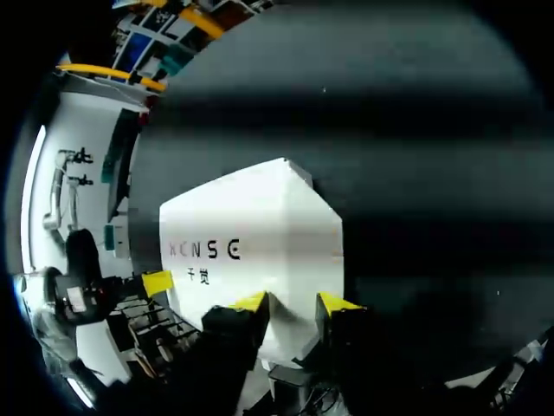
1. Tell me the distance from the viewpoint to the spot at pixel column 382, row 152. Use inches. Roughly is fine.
5 in
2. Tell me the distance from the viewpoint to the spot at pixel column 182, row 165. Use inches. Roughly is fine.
10 in
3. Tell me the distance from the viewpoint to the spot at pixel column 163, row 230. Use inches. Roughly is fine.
8 in
